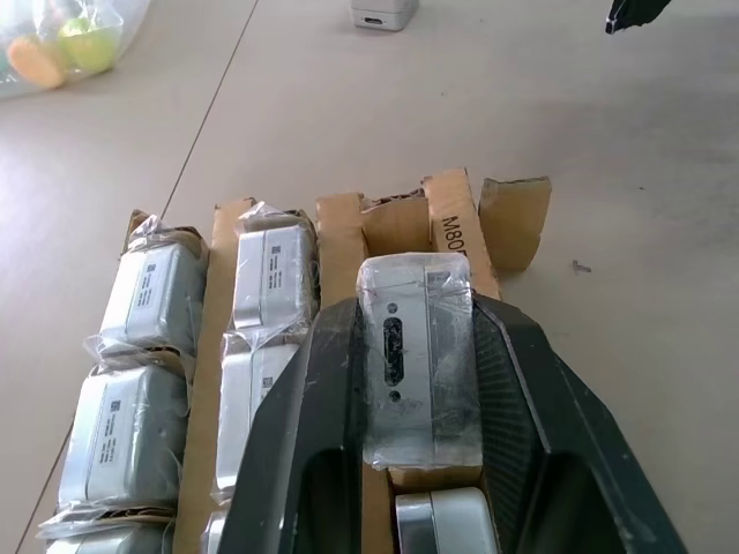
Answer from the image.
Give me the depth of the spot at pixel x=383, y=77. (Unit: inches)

The spot at pixel x=383, y=77 appears at a camera distance of 11 inches.

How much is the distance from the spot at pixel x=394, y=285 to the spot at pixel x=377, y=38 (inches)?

Straight-line distance, the spot at pixel x=394, y=285 to the spot at pixel x=377, y=38: 11 inches.

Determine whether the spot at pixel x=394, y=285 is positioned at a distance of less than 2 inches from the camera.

Nope.

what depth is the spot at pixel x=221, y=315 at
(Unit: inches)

Judging by eye, the spot at pixel x=221, y=315 is 6 inches from the camera.

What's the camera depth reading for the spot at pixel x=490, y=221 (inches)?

The spot at pixel x=490, y=221 lies at roughly 7 inches from the camera.

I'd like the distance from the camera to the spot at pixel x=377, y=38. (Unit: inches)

The range from the camera to the spot at pixel x=377, y=38 is 12 inches.

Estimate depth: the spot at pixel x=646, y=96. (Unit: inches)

The z-distance from the camera to the spot at pixel x=646, y=96 is 10 inches.

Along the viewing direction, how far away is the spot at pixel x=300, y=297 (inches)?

The camera depth at the spot at pixel x=300, y=297 is 6 inches.

